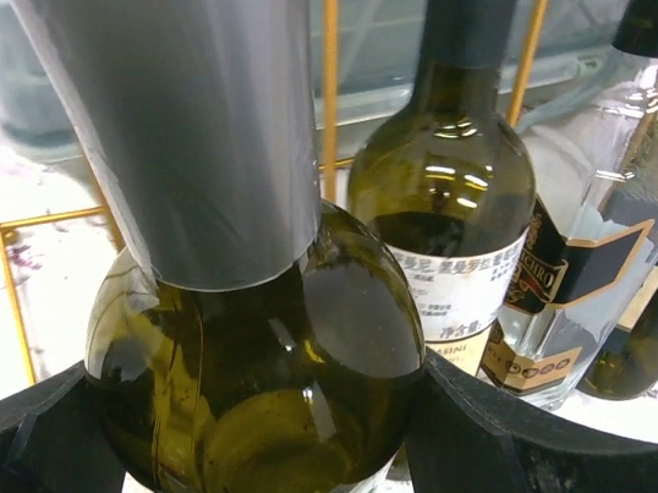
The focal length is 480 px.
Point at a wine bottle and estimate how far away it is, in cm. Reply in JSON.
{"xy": [256, 341], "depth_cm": 8.8}
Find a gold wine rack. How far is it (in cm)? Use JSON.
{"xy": [6, 231], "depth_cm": 30.9}
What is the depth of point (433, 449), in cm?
10.3
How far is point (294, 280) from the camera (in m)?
0.090
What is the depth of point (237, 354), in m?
0.088
